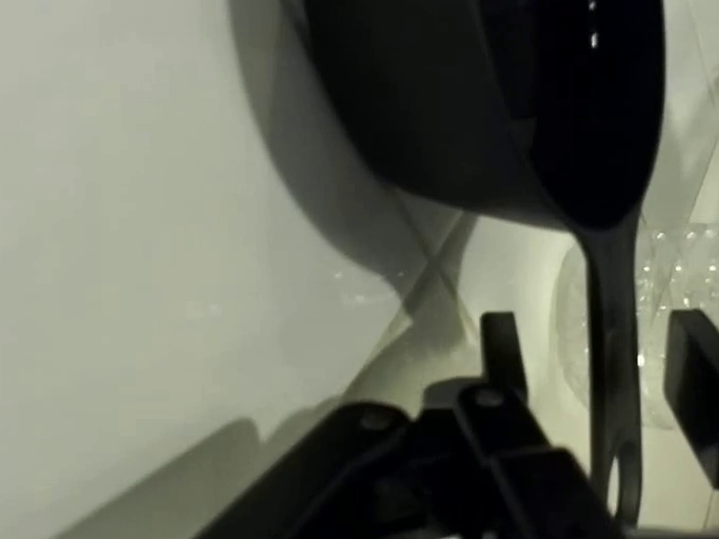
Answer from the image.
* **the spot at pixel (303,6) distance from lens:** 157 mm
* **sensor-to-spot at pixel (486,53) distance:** 116 mm
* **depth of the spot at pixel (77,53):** 123 mm
